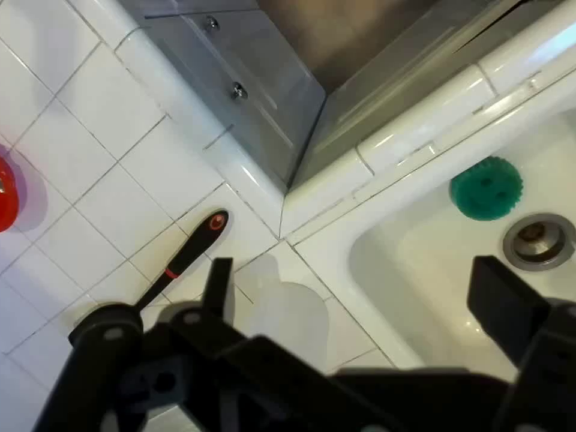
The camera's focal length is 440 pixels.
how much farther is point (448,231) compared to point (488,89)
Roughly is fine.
0.29 meters.

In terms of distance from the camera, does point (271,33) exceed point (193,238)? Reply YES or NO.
YES.

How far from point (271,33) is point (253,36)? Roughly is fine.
I'd say 0.23 meters.

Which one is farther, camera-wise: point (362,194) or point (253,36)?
Point (253,36) is the more distant one.

